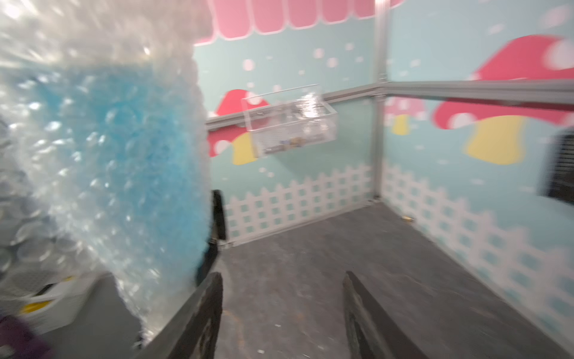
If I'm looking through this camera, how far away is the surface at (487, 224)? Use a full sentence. Measured from the camera, the surface at (487, 224) is 49.4 cm away.
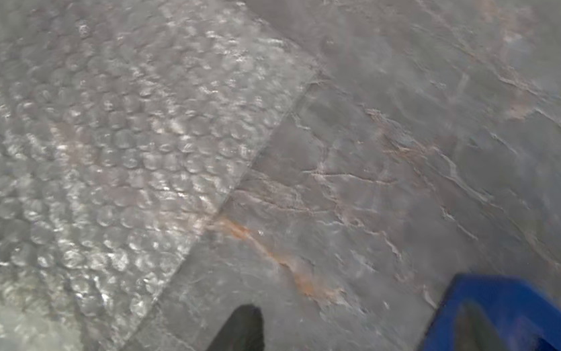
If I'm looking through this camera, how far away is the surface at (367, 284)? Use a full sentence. Measured from the camera, the surface at (367, 284) is 25.4 cm away.
